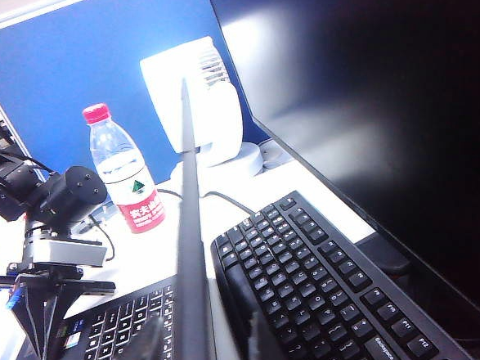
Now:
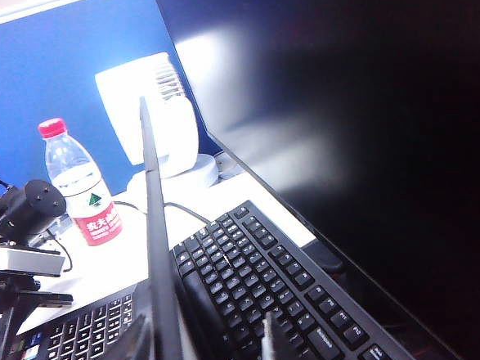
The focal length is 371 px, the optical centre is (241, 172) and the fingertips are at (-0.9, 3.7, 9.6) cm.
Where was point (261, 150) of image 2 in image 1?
[311, 137]
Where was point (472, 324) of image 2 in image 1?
out of view
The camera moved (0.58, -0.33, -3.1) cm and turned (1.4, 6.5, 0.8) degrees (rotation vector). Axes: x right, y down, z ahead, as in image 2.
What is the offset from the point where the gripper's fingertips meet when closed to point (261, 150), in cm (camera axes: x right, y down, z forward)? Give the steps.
Match in image 1: (311, 137)
Lens distortion: small
Corrected for the turn = (311, 137) rotated by (-1.4, -6.5, -0.8) degrees = (268, 146)
Disparity in x = 268 - 261 = 7 px, too small to triangulate
Depth ≈ 33.4 cm
Right of the camera = (x - centre x) × depth / focal length = (261 - 241) × 33.4 / 371 = 1.8 cm
Down from the camera = (y - centre y) × depth / focal length = (150 - 172) × 33.4 / 371 = -2.0 cm
From the fingertips = (right, down, depth) - fingertips = (1.8, -2.0, 33.4) - (-0.9, 3.7, 9.6) = (2.7, -5.7, 23.8) cm
Between the fingers? no
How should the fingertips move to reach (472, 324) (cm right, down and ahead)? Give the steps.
Match in image 1: out of view, so can't triangulate
Depth ≈ 15.1 cm
Right of the camera = (x - centre x) × depth / focal length = (472 - 241) × 15.1 / 371 = 9.4 cm
Down from the camera = (y - centre y) × depth / focal length = (324 - 172) × 15.1 / 371 = 6.2 cm
From the fingertips = (right, down, depth) - fingertips = (9.4, 6.2, 15.1) - (-0.9, 3.7, 9.6) = (10.3, 2.5, 5.5) cm
Between the fingers? no
